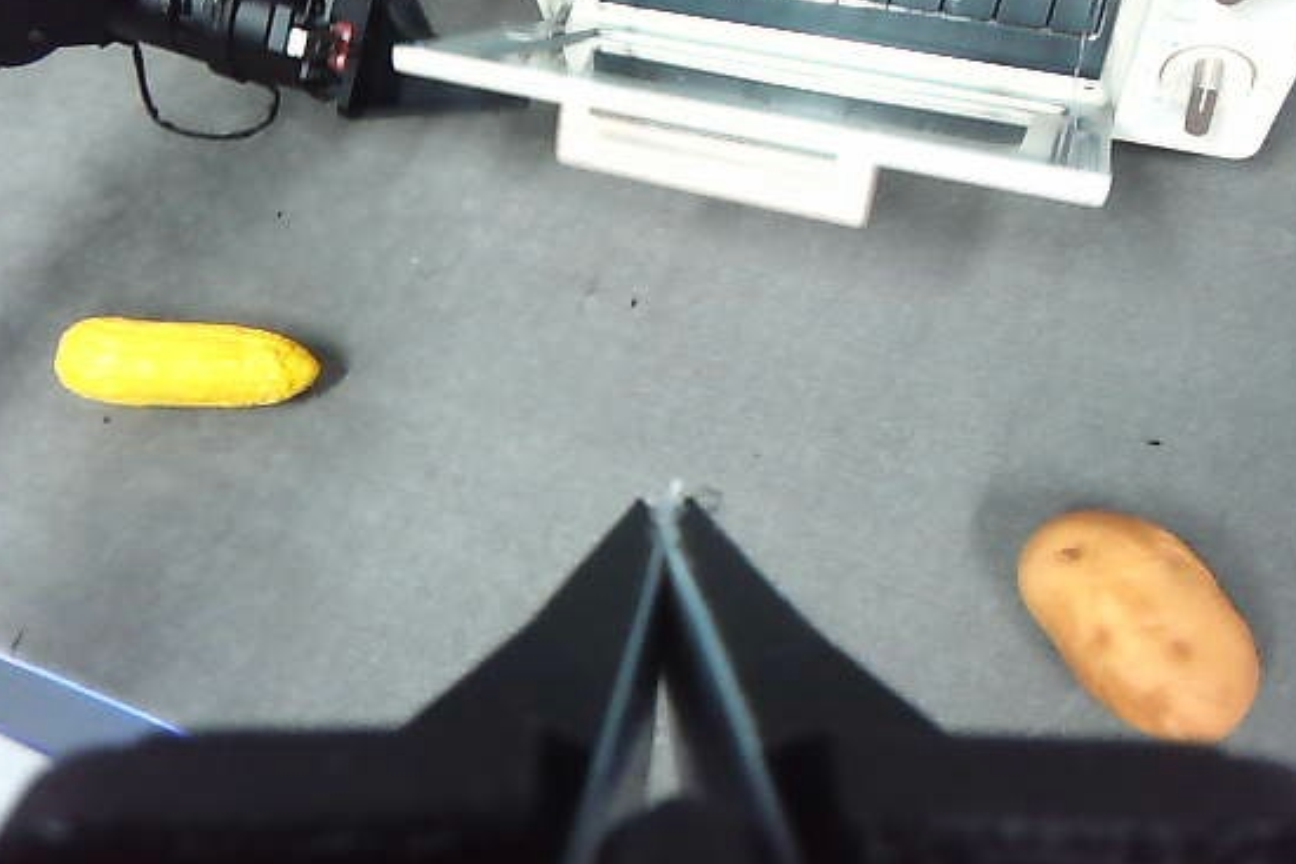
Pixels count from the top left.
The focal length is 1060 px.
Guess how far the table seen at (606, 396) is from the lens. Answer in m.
Approx. 0.515m

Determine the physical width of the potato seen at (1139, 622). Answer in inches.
Approx. 2.4in

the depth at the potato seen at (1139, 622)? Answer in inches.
Approx. 14.9in

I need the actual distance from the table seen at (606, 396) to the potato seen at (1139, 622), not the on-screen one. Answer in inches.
Approx. 9.8in

